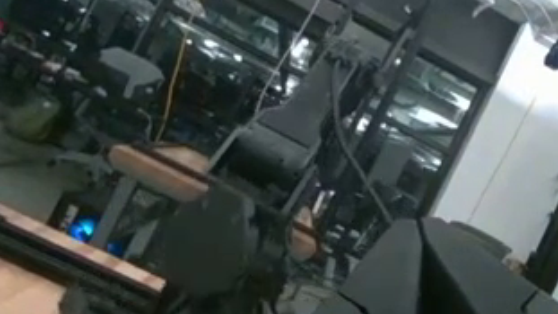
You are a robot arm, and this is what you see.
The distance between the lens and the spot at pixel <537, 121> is 4.76 meters.
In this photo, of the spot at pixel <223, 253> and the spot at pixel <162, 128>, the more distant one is the spot at pixel <162, 128>.
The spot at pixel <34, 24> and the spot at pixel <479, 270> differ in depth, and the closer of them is the spot at pixel <479, 270>.
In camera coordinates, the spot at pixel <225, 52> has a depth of 4.86 meters.
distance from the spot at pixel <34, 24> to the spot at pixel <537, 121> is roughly 4.17 meters
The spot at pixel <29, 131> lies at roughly 4.88 meters from the camera.
